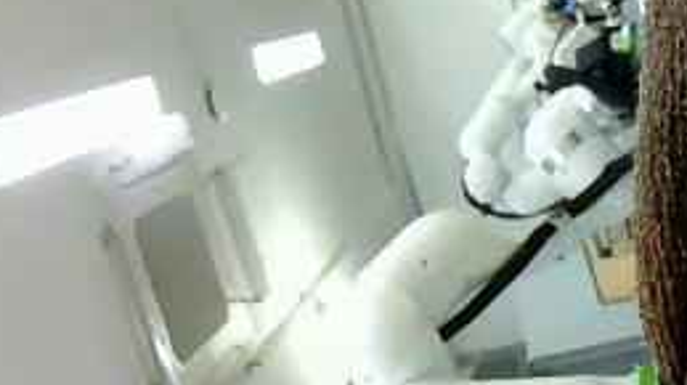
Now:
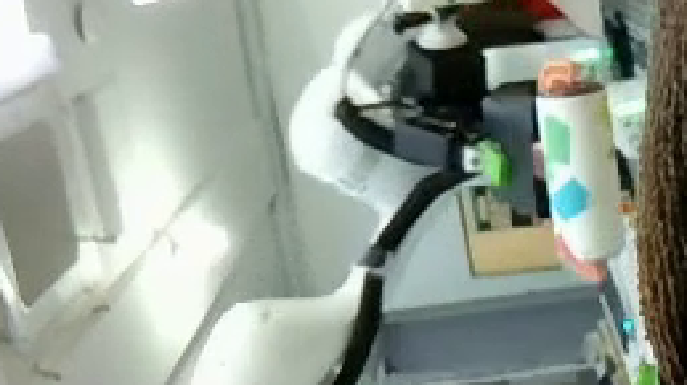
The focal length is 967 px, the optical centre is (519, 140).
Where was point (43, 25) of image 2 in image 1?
[176, 106]
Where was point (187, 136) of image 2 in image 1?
[323, 203]
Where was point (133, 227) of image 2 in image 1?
[280, 289]
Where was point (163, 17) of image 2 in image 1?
[290, 93]
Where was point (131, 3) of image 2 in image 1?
[259, 82]
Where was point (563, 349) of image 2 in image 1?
out of view
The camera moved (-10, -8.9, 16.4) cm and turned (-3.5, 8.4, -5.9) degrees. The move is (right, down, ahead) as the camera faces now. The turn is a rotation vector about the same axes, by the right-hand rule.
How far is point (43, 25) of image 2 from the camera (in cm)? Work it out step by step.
Same point in image 1: (176, 106)
Lens distortion: too large to triangulate
Estimated depth ≈ 284.5 cm
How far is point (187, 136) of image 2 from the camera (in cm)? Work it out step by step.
Same point in image 1: (323, 203)
Lens distortion: too large to triangulate
Estimated depth ≈ 418.6 cm
